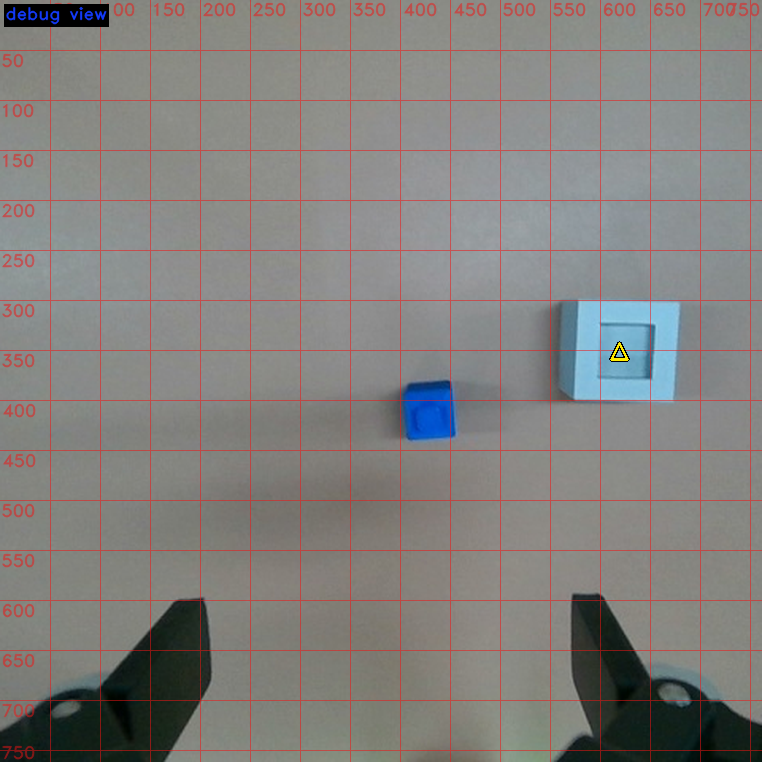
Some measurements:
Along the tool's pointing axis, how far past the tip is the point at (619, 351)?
about 0.406 m
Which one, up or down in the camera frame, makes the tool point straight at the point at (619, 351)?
up
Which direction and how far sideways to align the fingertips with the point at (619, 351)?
right: 0.175 m
